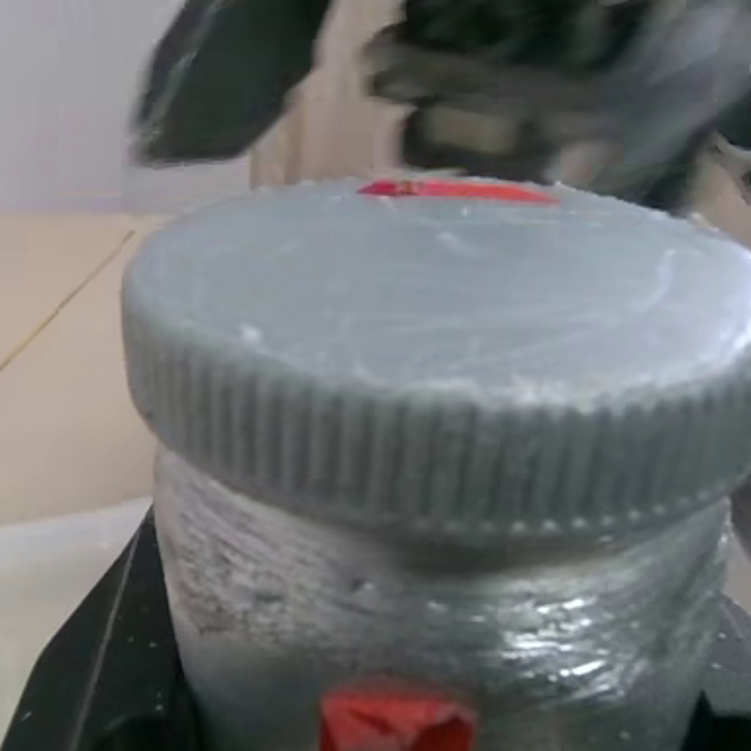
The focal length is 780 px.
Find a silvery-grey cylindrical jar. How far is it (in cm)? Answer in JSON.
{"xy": [459, 428], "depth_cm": 4.9}
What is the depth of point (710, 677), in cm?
6.4
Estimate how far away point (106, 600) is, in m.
0.072
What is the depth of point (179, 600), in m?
0.062
